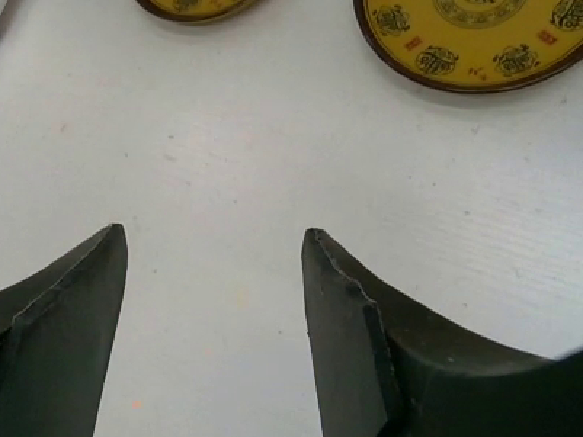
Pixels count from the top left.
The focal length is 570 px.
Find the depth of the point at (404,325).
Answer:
About 8.6 cm.
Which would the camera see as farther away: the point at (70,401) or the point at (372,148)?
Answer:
The point at (372,148).
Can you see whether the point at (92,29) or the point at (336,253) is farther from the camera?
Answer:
The point at (92,29).
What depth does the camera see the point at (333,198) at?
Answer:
About 34.9 cm.
